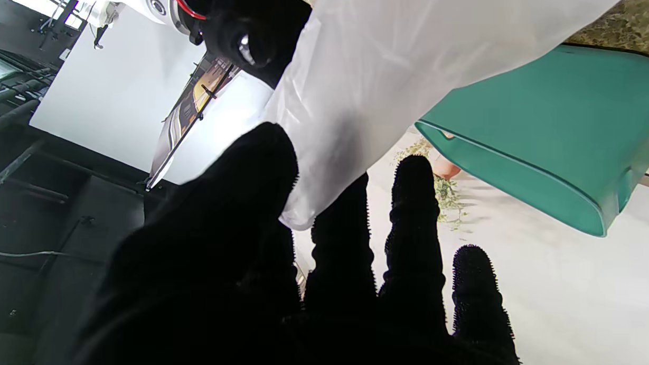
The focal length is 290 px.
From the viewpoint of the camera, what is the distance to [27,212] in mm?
2897

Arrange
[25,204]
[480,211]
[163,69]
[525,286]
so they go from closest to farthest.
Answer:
[525,286] < [480,211] < [163,69] < [25,204]

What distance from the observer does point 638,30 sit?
0.247m

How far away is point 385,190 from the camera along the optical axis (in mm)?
864

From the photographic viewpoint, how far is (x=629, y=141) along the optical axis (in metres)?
0.253

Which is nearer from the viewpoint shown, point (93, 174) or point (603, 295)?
point (603, 295)

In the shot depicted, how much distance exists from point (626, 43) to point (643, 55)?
0.020 metres

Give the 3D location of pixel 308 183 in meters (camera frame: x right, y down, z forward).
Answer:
(-0.007, 0.000, 0.131)

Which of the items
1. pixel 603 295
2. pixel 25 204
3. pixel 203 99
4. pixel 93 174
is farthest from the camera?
pixel 93 174

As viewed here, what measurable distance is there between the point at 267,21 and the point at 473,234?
1.990 feet

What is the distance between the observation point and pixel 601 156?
0.835 ft

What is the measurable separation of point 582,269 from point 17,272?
3.885 metres

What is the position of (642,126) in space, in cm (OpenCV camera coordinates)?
(29.1, -5.1, 25.3)

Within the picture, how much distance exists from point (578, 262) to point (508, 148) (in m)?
0.349

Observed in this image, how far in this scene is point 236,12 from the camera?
0.624ft

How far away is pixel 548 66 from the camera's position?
309 mm

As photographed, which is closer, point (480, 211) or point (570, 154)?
point (570, 154)

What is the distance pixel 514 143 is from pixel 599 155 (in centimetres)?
6.9

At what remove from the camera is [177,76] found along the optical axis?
8.342ft

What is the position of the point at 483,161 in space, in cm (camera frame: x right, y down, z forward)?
(26.0, -3.4, 46.8)

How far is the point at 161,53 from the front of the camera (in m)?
2.399

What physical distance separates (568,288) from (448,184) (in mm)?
320

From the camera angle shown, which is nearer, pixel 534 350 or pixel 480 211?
pixel 534 350
